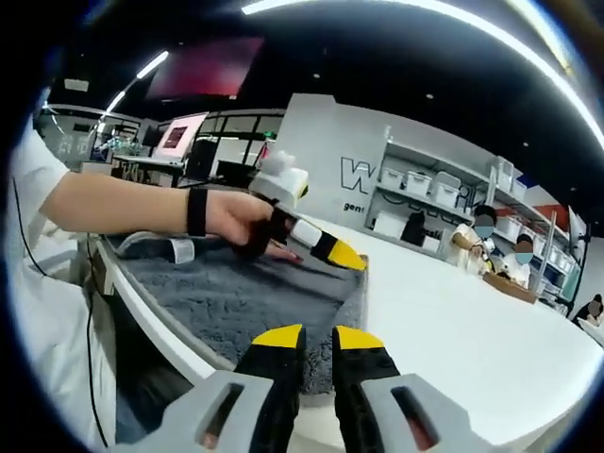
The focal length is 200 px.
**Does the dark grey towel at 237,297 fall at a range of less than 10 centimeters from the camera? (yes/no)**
No.

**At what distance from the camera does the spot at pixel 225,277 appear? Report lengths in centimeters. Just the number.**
21.0

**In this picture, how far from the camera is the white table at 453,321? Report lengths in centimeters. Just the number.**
24.9

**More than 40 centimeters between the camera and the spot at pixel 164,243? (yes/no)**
No.

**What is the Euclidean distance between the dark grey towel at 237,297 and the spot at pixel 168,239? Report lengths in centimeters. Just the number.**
12.8

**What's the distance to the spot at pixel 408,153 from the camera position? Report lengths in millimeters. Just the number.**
2141

